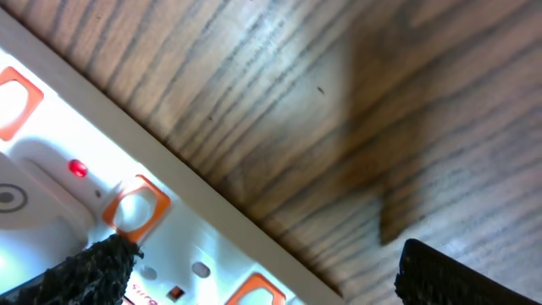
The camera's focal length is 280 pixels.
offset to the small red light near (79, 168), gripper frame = Left by 2.5 inches, up by 1.1 inches, forward by 0.3 inches
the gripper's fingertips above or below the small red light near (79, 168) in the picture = Below
